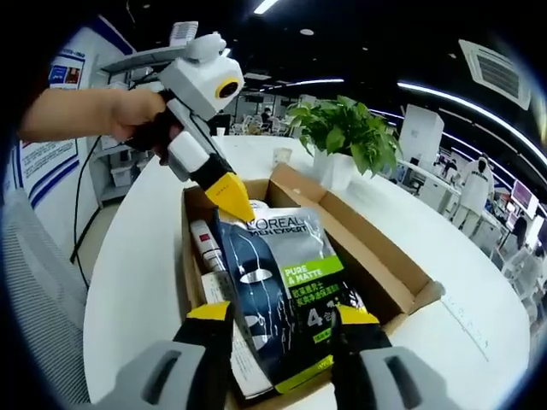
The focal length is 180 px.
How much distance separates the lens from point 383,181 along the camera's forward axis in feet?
2.766

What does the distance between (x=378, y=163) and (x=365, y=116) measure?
15.2 cm

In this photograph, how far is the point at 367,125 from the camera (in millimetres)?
424

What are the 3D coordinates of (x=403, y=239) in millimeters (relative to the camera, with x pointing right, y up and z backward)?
(314, -47, -385)

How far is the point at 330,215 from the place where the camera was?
37.2 cm

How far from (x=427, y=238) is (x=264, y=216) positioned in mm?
518

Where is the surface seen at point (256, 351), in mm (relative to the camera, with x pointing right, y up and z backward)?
(-18, -94, -104)

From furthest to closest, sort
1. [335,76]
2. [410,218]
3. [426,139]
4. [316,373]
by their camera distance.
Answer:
1. [335,76]
2. [426,139]
3. [410,218]
4. [316,373]

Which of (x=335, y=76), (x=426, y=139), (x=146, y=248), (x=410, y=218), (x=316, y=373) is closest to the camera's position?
(x=316, y=373)

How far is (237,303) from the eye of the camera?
0.137 meters

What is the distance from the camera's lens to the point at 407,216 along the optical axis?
1.682 ft

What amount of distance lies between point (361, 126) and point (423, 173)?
9.112 ft

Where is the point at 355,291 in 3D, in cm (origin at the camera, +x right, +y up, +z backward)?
(7.0, -6.7, -15.3)

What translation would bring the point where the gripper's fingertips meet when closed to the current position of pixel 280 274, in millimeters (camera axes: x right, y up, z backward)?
(-12, 12, -15)

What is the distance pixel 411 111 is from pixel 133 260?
19.632ft

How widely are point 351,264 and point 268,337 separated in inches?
4.33

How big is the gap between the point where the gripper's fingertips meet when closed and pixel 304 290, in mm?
15

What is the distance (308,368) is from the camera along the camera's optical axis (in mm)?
100

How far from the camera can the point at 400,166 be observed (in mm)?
3101

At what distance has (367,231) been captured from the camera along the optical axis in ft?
1.018

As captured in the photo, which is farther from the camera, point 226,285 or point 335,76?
point 335,76

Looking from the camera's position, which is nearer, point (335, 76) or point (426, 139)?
point (426, 139)

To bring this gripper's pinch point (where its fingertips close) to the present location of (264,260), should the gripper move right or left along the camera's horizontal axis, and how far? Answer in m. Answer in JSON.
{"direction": "left", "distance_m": 0.025}

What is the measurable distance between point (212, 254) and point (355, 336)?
0.206 meters

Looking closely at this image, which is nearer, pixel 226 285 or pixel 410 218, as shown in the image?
pixel 226 285

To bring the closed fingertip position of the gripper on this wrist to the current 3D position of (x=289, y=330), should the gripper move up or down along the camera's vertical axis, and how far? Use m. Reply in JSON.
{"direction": "down", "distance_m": 0.029}

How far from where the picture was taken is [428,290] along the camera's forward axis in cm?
17.0
